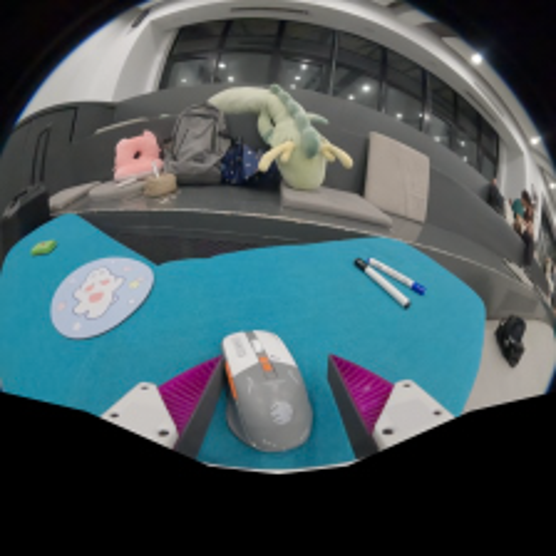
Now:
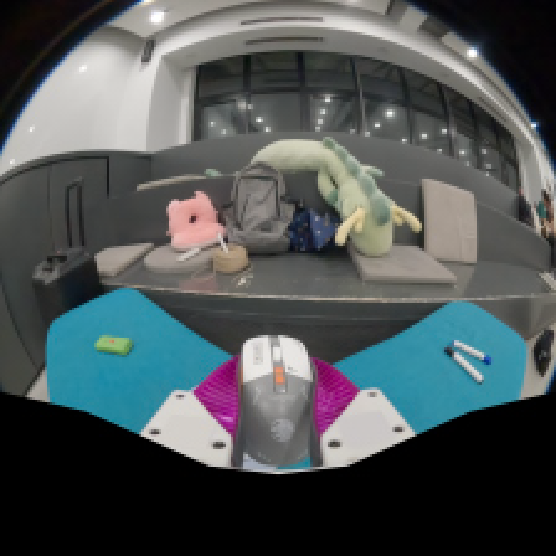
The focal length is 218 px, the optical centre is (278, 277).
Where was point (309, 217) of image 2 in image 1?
[242, 151]
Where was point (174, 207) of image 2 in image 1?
[123, 144]
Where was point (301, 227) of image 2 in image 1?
[233, 160]
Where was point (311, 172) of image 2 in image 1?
[253, 114]
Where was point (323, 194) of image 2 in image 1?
[261, 133]
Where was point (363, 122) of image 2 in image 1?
[330, 86]
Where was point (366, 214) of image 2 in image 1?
[294, 146]
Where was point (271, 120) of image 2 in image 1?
[238, 76]
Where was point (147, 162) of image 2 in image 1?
[111, 111]
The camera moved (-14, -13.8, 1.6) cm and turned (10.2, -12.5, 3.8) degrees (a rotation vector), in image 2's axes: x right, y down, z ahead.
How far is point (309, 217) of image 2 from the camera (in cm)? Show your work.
Same point in image 1: (242, 151)
Lens distortion: too large to triangulate
Estimated depth ≈ 98.3 cm
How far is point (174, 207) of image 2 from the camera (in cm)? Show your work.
Same point in image 1: (123, 144)
Lens distortion: too large to triangulate
Estimated depth ≈ 102.7 cm
